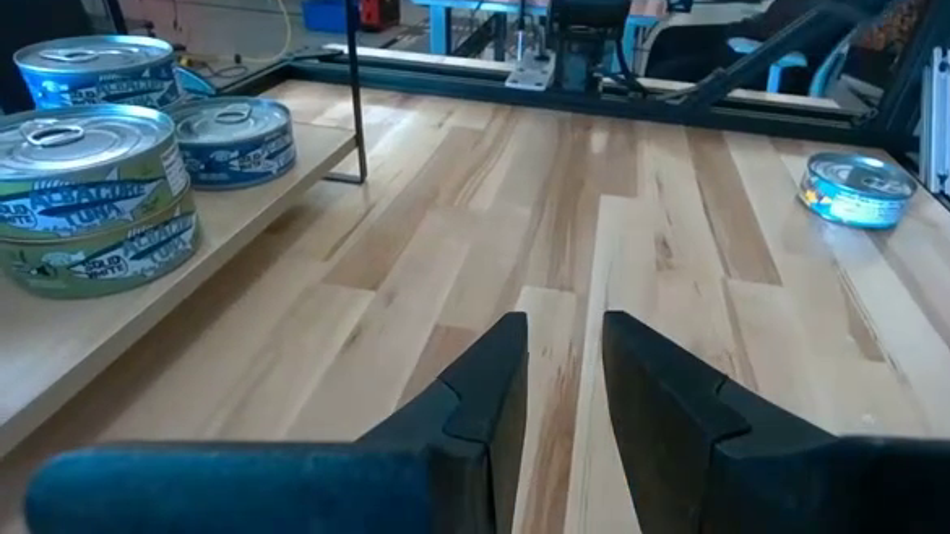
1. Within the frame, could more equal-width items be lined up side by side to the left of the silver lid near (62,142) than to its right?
No
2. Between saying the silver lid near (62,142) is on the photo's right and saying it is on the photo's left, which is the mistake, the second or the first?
The first
